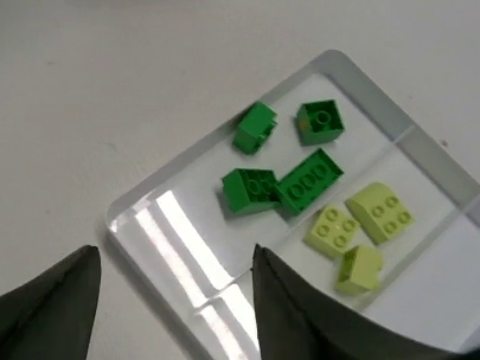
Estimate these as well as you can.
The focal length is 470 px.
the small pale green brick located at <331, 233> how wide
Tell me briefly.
Just about 3 cm.
